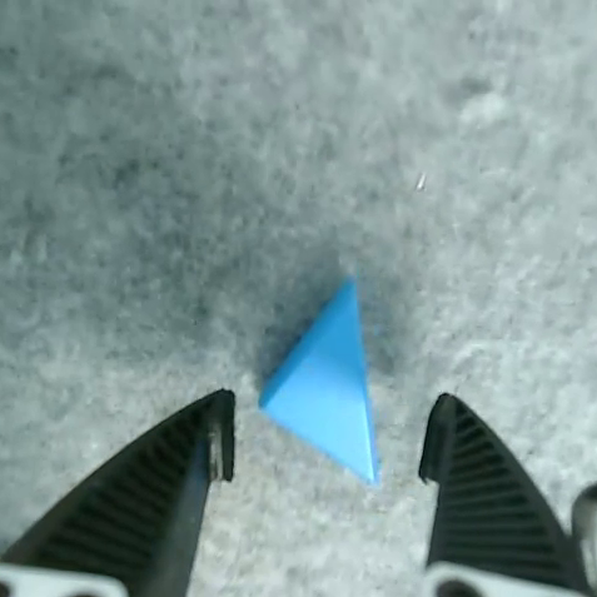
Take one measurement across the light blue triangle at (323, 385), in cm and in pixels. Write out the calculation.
True size ≈ 2.4 cm
Edge pixels: (262, 393), (366, 380)
Apparent size = sqrt((366 - 262)^2 + (393 - 380)^2) = 105 px
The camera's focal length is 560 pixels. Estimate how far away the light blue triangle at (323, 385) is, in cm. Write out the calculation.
Distance = focal length * true size / apparent size = 560 * 2.4 / 105 = 12.8 cm
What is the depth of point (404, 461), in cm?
13.8
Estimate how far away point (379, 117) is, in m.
0.120
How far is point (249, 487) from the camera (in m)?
0.140
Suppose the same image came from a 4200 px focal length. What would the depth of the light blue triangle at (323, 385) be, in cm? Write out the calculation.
Distance = focal length * true size / apparent size = 4200 * 2.4 / 105 = 96.0 cm
